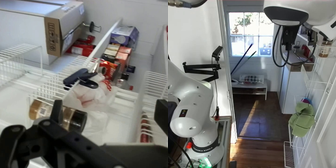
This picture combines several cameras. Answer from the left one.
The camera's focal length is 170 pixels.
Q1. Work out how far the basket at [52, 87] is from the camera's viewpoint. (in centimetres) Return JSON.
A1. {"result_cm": 33.3}

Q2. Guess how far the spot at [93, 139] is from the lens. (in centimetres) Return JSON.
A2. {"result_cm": 38.0}

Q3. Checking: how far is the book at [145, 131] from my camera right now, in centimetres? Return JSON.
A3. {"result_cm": 25.5}

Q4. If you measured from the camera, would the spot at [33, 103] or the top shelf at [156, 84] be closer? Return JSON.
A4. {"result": "spot at [33, 103]"}

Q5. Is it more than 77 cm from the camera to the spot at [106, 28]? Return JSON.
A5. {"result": true}

